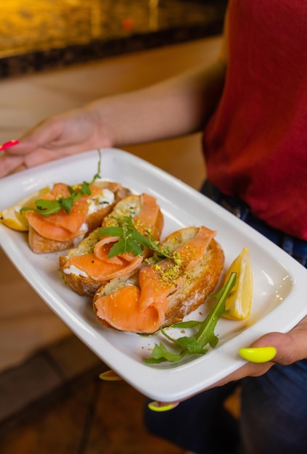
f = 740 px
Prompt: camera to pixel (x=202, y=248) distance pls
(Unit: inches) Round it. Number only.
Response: 23

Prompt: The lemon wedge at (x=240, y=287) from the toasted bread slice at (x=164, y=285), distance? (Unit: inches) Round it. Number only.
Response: 2

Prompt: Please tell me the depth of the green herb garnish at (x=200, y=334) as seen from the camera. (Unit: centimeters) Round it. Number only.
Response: 54

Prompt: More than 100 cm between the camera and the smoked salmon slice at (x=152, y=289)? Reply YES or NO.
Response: NO

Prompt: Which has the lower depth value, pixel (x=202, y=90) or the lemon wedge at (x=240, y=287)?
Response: lemon wedge at (x=240, y=287)

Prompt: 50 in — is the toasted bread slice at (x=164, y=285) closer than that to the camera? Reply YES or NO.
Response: YES

